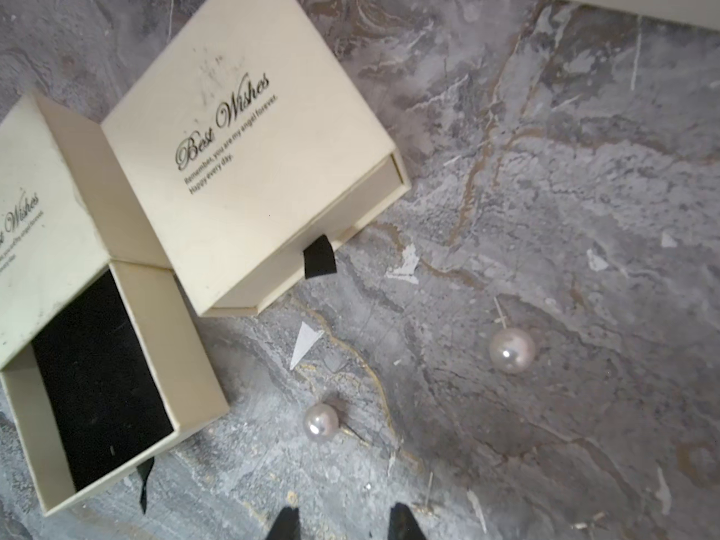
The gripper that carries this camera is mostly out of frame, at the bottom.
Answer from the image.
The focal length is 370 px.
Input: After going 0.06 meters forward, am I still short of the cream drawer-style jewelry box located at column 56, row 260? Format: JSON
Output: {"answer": true}
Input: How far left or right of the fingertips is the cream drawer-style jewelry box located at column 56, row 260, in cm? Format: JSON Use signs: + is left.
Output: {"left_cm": 11.4}
